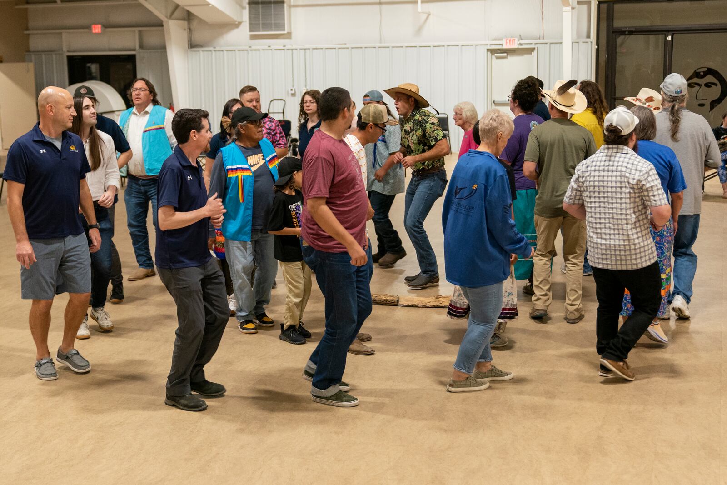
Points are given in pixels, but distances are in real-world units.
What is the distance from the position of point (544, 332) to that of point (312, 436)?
204 cm

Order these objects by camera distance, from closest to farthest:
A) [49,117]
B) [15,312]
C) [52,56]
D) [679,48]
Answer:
[49,117], [15,312], [679,48], [52,56]

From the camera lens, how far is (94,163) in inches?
193

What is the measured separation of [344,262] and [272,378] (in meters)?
1.01

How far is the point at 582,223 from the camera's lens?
4832mm

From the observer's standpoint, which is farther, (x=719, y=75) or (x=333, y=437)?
(x=719, y=75)

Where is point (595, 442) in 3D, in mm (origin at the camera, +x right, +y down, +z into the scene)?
(1022, 877, 3176)

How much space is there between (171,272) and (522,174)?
281 cm

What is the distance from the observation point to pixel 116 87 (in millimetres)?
16766

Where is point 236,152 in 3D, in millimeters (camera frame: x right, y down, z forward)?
(-800, -568, 4535)

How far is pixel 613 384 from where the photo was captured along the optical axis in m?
3.84

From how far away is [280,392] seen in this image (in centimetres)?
381

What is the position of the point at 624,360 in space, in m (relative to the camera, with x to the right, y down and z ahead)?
(1.40, 0.63, 3.87)

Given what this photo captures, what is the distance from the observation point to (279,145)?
5.54 meters

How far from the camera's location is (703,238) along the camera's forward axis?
7.29 metres

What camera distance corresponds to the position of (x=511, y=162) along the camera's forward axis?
17.2 ft

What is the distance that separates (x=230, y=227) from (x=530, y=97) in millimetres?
2313

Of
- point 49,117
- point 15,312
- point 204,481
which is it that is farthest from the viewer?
point 15,312

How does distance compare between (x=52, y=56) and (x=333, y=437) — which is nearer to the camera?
(x=333, y=437)

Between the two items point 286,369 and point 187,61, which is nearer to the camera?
point 286,369

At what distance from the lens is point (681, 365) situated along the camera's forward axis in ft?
13.4

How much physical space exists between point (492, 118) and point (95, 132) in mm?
2772

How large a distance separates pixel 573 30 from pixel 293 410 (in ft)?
39.0
